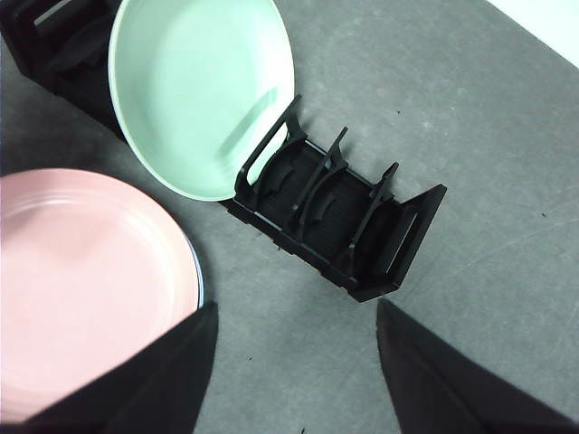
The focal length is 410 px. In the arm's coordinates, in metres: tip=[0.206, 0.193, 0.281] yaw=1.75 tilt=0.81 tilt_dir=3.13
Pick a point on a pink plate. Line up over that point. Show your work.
Pink plate: at (99, 271)
Where the gripper would land: (233, 369)
Error right in the picture ≈ -0.120 m
Error up in the picture ≈ 0.075 m
Picture right, in the arm's axes = (cos(yaw), sin(yaw)) = (cos(1.75), sin(1.75)) = (-0.178, 0.984)
Picture up, in the arm's axes = (-sin(yaw), cos(yaw)) = (-0.984, -0.178)
Move = error right × picture right + error up × picture up = -0.120 × (-0.178, 0.984) + 0.075 × (-0.984, -0.178) = (-0.052, -0.131) m
Goal = tip + move = (0.206, 0.193) + (-0.052, -0.131) = (0.154, 0.062) m
Distance to move = √((-0.052)² + (-0.131)²) = 0.141 m
Lined up before moving (within 0.02 m)? 0.141 ≥ 0.02, so no
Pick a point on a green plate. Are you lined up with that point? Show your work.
Green plate: at (202, 68)
Where the gripper would land: (233, 369)
Error right in the picture ≈ -0.053 m
Error up in the picture ≈ 0.244 m
Picture right, in the arm's axes = (cos(yaw), sin(yaw)) = (cos(1.75), sin(1.75)) = (-0.178, 0.984)
Picture up, in the arm's axes = (-sin(yaw), cos(yaw)) = (-0.984, -0.178)
Move = error right × picture right + error up × picture up = -0.053 × (-0.178, 0.984) + 0.244 × (-0.984, -0.178) = (-0.231, -0.096) m
Goal = tip + move = (0.206, 0.193) + (-0.231, -0.096) = (-0.025, 0.097) m
Distance to move = √((-0.231)² + (-0.096)²) = 0.250 m
Lined up (within 0.02 m)? 0.250 ≥ 0.02, so no
